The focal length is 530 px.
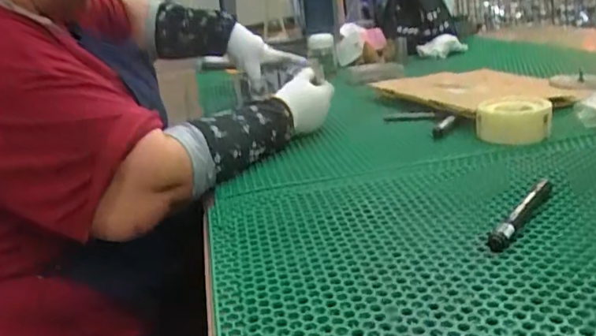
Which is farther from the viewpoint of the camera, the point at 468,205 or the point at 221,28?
the point at 221,28

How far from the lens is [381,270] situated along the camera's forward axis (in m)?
0.46

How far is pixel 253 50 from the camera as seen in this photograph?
107.5cm

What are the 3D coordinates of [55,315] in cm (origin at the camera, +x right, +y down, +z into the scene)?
(-32.6, 19.9, 71.4)

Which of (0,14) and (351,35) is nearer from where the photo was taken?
(0,14)

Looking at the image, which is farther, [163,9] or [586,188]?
[163,9]

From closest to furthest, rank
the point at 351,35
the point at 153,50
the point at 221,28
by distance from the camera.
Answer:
1. the point at 153,50
2. the point at 221,28
3. the point at 351,35

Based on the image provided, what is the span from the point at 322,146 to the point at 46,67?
375mm

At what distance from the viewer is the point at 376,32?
4.926 feet

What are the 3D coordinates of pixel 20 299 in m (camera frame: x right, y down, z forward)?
(-0.365, 0.173, 0.698)

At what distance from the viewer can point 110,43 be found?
0.73m

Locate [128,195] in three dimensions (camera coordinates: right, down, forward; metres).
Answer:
(-0.193, 0.031, 0.607)

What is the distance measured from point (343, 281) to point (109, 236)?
331mm

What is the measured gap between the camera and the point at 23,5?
2.138ft

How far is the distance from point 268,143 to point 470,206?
316mm

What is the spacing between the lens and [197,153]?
0.64 metres

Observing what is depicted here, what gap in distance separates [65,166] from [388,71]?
792 millimetres

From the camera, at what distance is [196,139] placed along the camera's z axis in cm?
64.0

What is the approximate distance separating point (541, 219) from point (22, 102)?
1.740ft

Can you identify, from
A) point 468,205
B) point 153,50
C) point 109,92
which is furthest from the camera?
point 153,50

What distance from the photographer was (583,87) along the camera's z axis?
95.2cm

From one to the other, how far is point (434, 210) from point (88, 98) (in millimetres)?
399

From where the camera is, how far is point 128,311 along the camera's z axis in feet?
2.35
